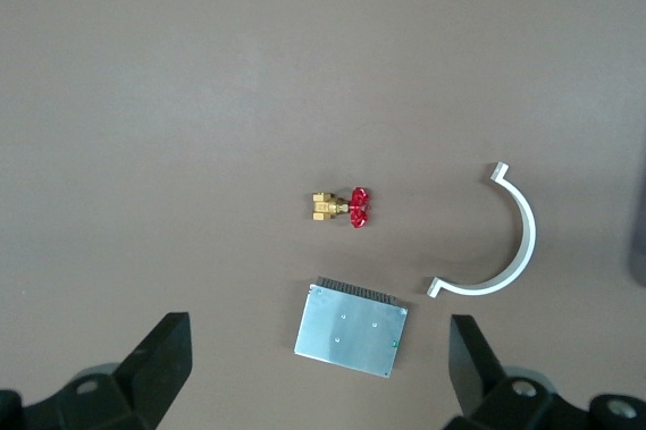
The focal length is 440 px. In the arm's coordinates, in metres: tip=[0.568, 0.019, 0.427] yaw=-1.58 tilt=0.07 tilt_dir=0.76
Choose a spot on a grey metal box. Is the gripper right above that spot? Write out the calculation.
Grey metal box: pixel (352, 326)
Where the gripper would land: (354, 209)
Error right in the image ≈ -0.006 m
Error up in the image ≈ -0.152 m
Image right, in the arm's axes = (cos(yaw), sin(yaw)) = (cos(-1.58), sin(-1.58)) = (-0.009, -1.000)
Image up, in the arm's axes = (-sin(yaw), cos(yaw)) = (1.000, -0.009)
Move = error right × image right + error up × image up = -0.006 × (-0.009, -1.000) + (-0.152) × (1.000, -0.009) = (-0.152, 0.007) m
New position = tip + move = (0.568, 0.019) + (-0.152, 0.007) = (0.416, 0.026) m
Distance to move = √((-0.152)² + 0.007²) = 0.152 m
Lined up (within 0.02 m)? 0.152 ≥ 0.02, so no
